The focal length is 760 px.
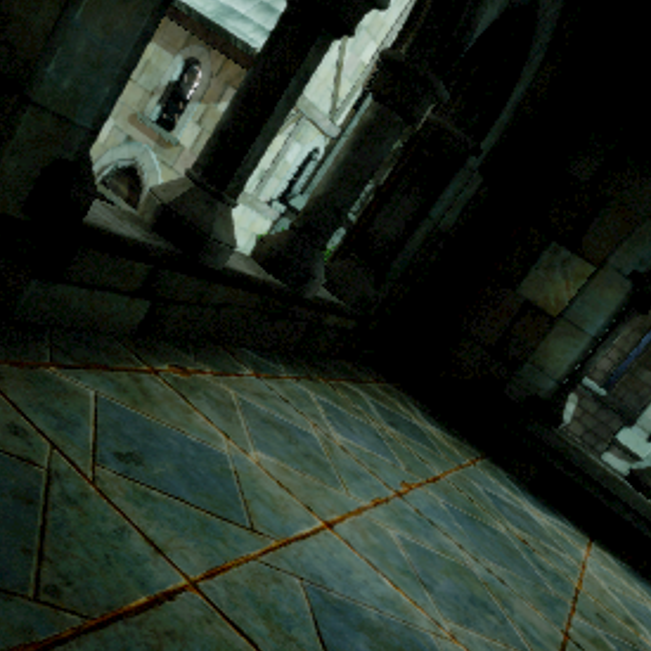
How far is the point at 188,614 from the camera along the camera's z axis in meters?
1.54

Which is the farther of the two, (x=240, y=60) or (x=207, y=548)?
(x=240, y=60)

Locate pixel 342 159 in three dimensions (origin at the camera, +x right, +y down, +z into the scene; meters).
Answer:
(0.06, -0.79, 3.92)

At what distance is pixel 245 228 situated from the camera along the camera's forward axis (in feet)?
72.5

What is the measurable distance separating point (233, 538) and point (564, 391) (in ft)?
13.1

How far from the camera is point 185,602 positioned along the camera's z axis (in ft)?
5.18

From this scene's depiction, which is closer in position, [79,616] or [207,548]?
[79,616]

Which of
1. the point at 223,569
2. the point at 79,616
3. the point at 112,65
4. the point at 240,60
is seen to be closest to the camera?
the point at 79,616

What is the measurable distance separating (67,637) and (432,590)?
1550 mm

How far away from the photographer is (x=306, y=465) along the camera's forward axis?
2.88 meters

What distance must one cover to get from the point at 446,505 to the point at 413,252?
1.94m

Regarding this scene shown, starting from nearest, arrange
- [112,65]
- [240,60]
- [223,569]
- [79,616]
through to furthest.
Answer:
[79,616] → [223,569] → [112,65] → [240,60]

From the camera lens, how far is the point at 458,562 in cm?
296

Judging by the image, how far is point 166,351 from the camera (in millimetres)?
3059

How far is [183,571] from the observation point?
1.68 meters

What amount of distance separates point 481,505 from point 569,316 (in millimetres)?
1925

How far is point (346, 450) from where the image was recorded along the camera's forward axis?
3380 mm

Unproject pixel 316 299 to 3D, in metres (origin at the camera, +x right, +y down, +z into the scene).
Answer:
(-0.07, -0.12, 4.17)

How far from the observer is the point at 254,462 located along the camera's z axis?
101 inches

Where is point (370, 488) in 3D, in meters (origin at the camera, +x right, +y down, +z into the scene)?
(0.18, 0.69, 3.10)

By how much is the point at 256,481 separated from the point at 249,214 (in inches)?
781

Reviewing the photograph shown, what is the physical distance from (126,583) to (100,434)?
62 centimetres
